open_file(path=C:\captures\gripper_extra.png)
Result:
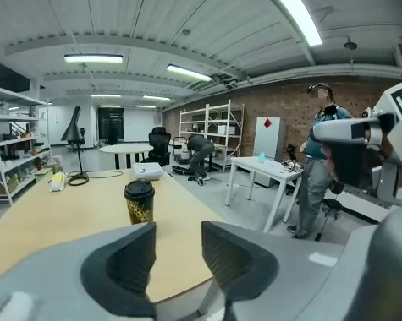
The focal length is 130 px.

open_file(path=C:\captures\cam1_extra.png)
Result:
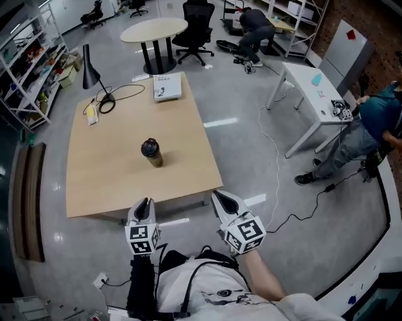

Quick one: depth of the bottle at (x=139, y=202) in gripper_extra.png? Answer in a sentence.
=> Along the camera's viewing axis, the bottle at (x=139, y=202) in gripper_extra.png is 0.31 m out.
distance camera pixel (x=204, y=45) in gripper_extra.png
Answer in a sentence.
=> Seen from the camera, pixel (x=204, y=45) in gripper_extra.png lies at a depth of 1.97 m.
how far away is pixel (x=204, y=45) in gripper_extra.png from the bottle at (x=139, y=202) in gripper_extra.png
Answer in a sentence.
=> The estimated distance from pixel (x=204, y=45) in gripper_extra.png to the bottle at (x=139, y=202) in gripper_extra.png is 2.83 m.
